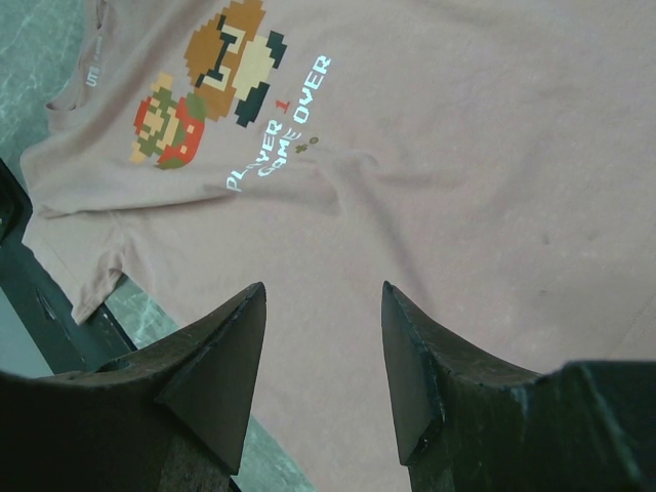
Question: Estimate the camera's range to point column 603, row 286. Report lengths in centimeters. Return JSON.
Answer: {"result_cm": 23.1}

Question: What's the camera depth reading for point column 189, row 443, in centimeters? Return JSON.
Answer: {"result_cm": 7.5}

Question: Note to self: check how much farther point column 346, row 378 is from the camera than point column 536, row 43. Report lengths in centimeters. Return JSON.
Answer: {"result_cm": 5.5}

